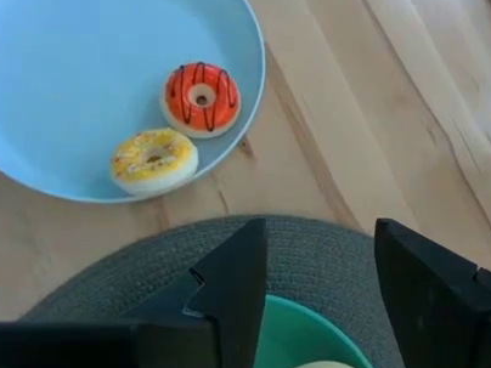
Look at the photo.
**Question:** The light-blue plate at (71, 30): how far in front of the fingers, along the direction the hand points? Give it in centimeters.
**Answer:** About 17.6 cm

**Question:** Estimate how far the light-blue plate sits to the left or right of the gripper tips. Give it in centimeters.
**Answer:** 15.5 cm to the left

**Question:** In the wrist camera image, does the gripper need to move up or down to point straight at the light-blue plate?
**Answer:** Up

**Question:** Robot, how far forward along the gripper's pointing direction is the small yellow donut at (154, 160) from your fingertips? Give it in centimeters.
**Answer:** About 10.9 cm

